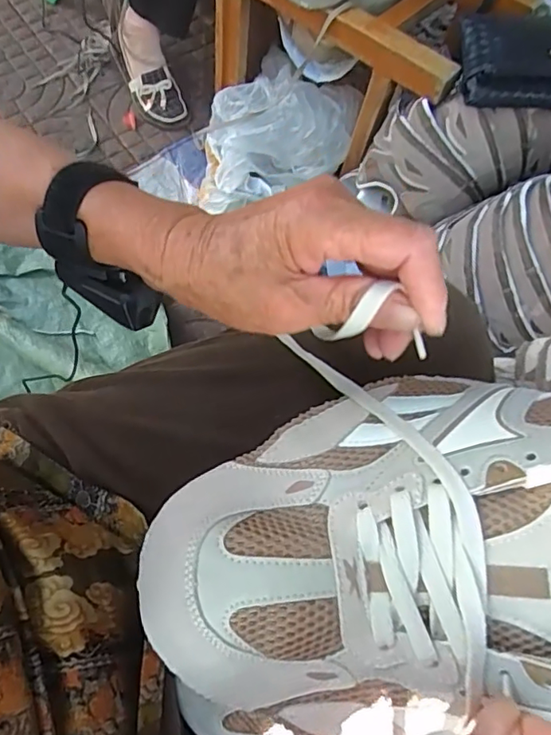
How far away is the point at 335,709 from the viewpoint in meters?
0.25

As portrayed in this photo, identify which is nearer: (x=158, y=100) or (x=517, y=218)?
(x=517, y=218)

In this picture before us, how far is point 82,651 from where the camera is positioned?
267 mm

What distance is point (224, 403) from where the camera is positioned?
0.35m

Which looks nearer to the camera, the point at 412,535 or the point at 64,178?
the point at 412,535

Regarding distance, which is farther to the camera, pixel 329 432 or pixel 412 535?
pixel 329 432

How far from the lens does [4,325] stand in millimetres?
739

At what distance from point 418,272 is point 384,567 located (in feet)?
0.39

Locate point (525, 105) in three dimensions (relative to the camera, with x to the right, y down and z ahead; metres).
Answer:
(0.283, -0.306, 0.643)

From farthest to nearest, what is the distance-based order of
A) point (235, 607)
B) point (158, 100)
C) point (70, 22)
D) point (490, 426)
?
point (70, 22), point (158, 100), point (490, 426), point (235, 607)

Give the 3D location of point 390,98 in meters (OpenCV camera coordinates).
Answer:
(0.147, -0.359, 0.710)

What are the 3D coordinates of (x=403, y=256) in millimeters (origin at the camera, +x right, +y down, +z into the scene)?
(47, -44, 213)

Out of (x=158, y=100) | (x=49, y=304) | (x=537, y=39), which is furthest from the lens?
(x=158, y=100)

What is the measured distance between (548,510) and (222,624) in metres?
0.13

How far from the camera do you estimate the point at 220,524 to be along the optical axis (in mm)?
232

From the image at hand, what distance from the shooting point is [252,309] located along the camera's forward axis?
0.764ft

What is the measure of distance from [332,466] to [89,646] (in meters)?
0.15

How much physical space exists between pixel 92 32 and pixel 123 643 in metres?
1.12

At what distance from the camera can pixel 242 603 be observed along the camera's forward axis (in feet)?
0.73

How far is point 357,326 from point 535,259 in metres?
0.47

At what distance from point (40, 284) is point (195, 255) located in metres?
0.69

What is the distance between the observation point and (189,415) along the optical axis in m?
0.35

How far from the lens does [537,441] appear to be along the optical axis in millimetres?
240
